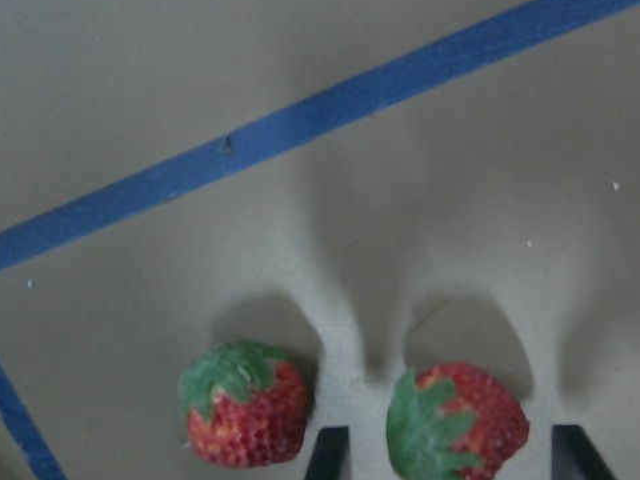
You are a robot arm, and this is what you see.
### Picture this frame reflected across its horizontal center line. On which side of the green leafy cap near (423, 432), left or right, does the strawberry near (243, 395) land?
A: right B: left
B

### If the photo were cut along a vertical line running between the green leafy cap near (423, 432) and the strawberry near (243, 395), which piece would hold the green leafy cap near (423, 432), the right or left one?
A: left B: right
B

